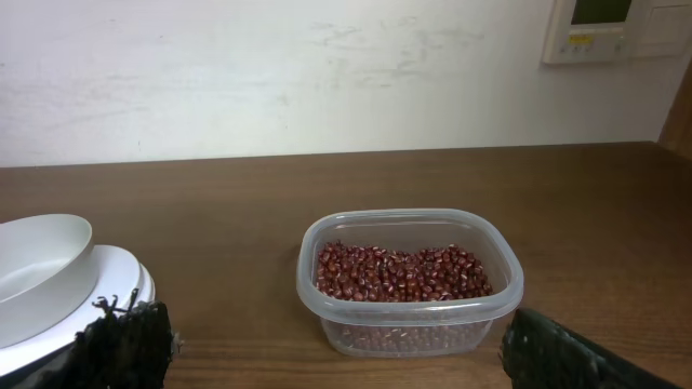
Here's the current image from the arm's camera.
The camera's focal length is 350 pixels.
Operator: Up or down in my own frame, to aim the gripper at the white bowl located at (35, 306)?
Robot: down
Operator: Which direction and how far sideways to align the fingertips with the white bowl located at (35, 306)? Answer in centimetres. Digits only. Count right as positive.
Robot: -21.6
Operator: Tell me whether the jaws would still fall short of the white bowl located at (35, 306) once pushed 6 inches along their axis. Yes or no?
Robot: no
